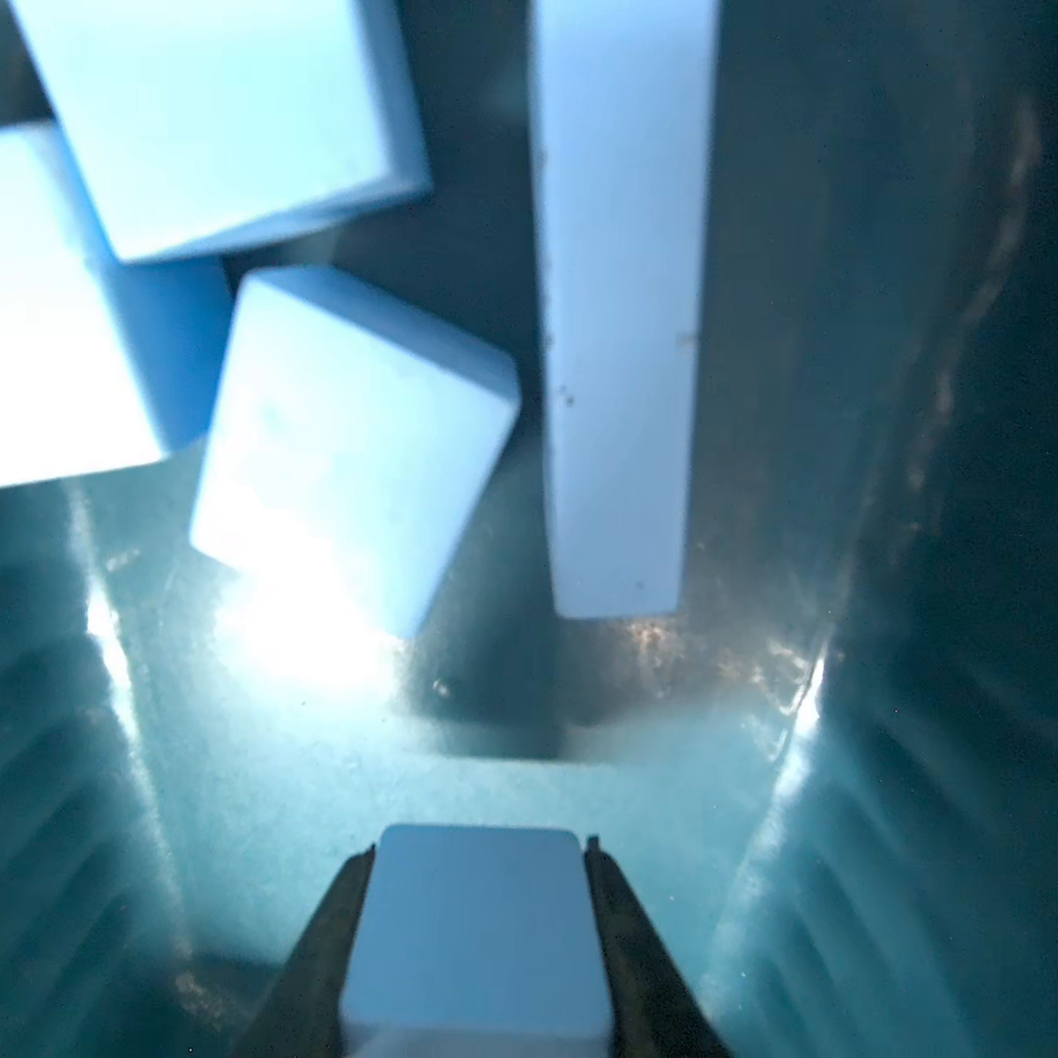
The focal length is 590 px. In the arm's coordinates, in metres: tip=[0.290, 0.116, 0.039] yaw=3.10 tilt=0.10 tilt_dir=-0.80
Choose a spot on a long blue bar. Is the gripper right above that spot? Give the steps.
Long blue bar: at (620, 301)
Going straight down, the gripper lands at: (482, 767)
Error right in the picture ≈ 0.015 m
Error up in the picture ≈ 0.082 m
Picture right, in the arm's axes = (cos(yaw), sin(yaw)) = (cos(3.10), sin(3.10)) = (-0.999, 0.042)
Picture up, in the arm's axes = (-sin(yaw), cos(yaw)) = (-0.042, -0.999)
Move = error right × picture right + error up × picture up = 0.015 × (-0.999, 0.042) + 0.082 × (-0.042, -0.999) = (-0.018, -0.081) m
Target = tip + move = (0.290, 0.116) + (-0.018, -0.081) = (0.272, 0.035) m
Distance to move = √((-0.018)² + (-0.081)²) = 0.083 m
Lined up (within 0.02 m)? 0.083 ≥ 0.02, so no
